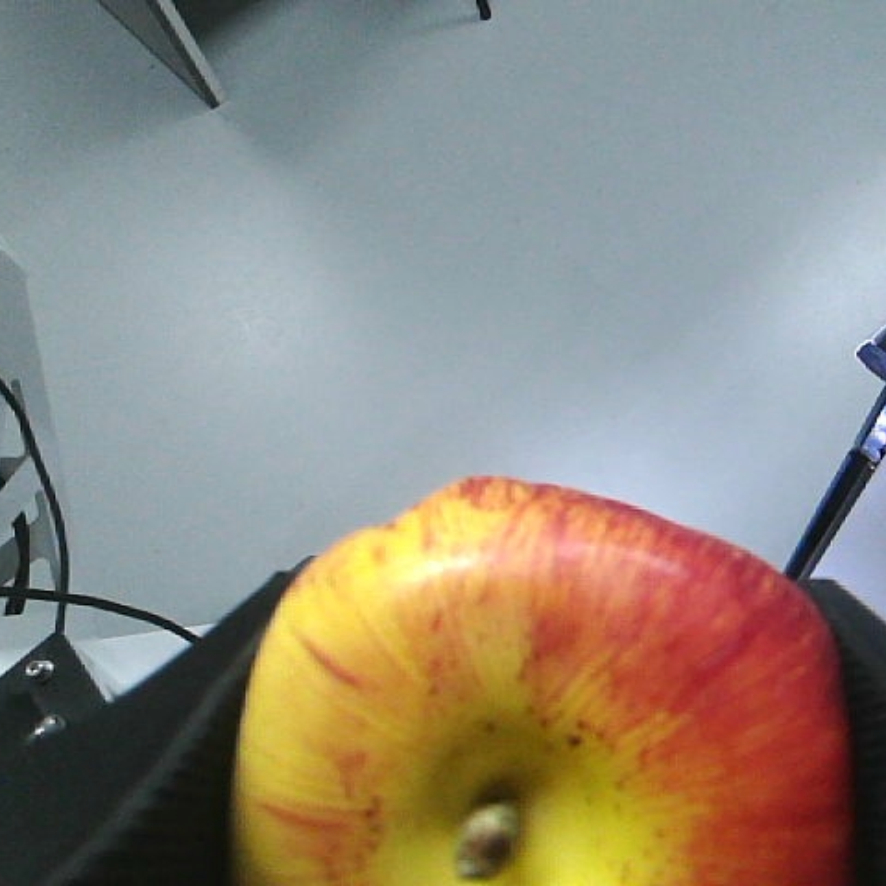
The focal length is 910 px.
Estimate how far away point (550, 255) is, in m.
1.38
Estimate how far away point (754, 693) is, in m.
0.09
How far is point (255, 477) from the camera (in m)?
1.28
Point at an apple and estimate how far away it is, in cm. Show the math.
Pixel: (526, 683)
Edges: (250, 682), (838, 682)
Apparent size = 838 - 250 = 588 px
Actual size ≈ 5.9 cm
Depth = focal length · actual size / apparent size = 910 · 5.9 / 588 = 9.1 cm
